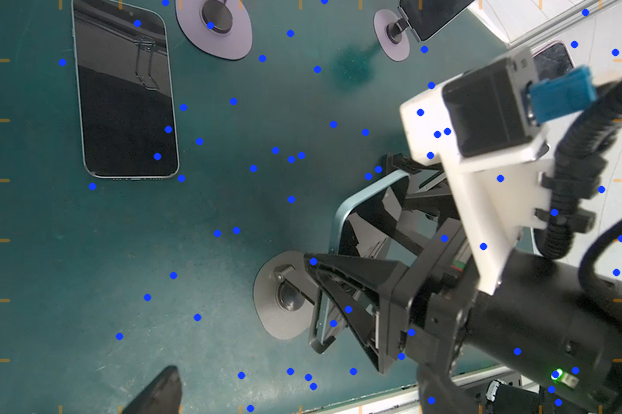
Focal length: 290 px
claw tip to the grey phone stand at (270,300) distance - 22 centimetres
